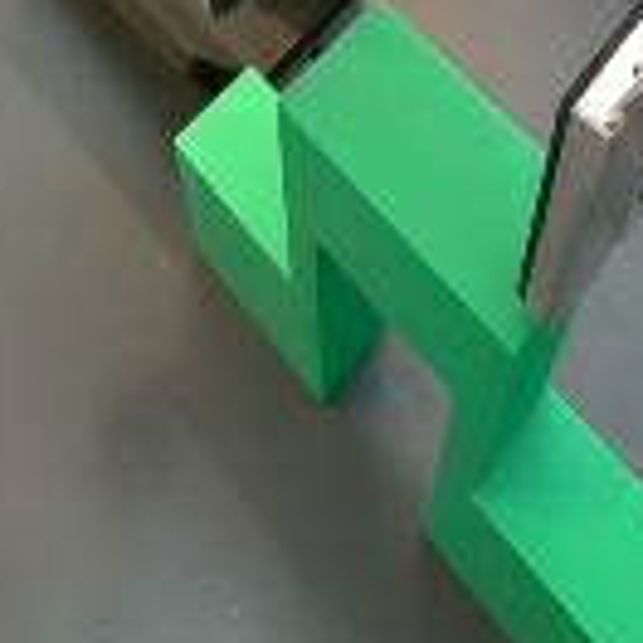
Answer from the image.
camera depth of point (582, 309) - 0.245 metres
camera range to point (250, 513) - 0.225 metres
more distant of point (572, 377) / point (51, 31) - Point (51, 31)
